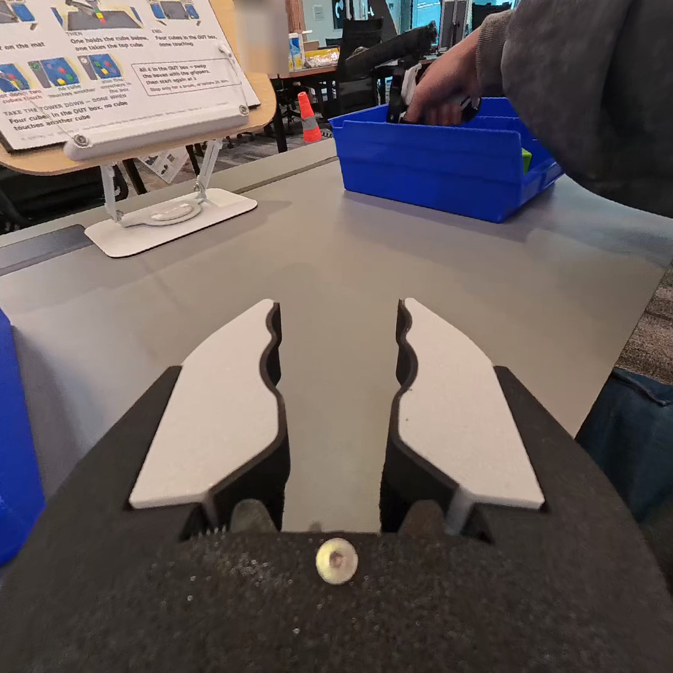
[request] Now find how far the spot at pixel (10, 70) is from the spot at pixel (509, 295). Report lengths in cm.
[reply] 51
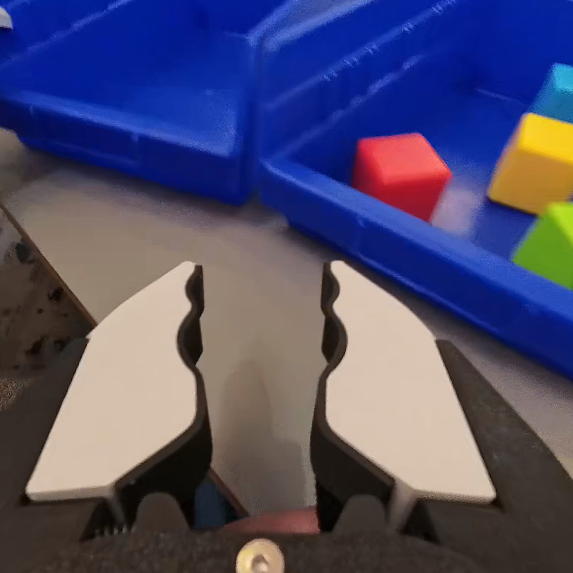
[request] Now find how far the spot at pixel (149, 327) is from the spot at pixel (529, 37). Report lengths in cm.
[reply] 40
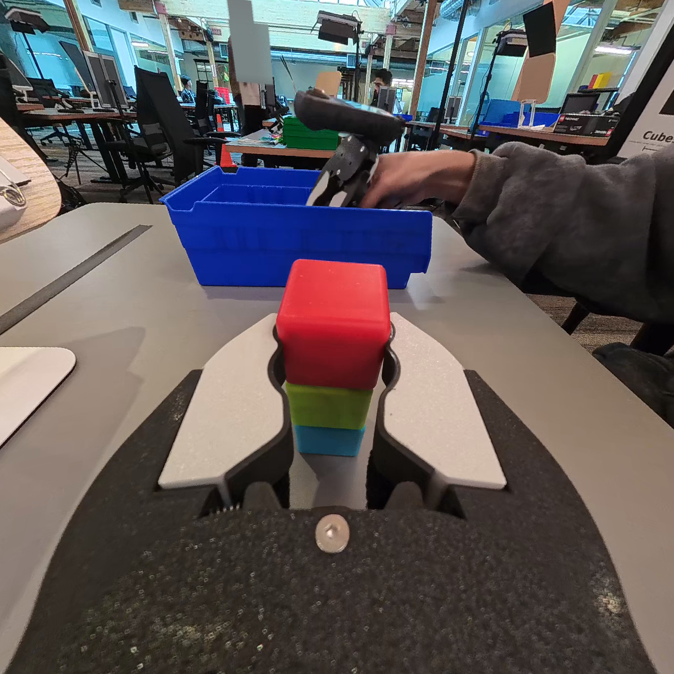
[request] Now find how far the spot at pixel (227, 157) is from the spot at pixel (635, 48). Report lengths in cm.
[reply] 571
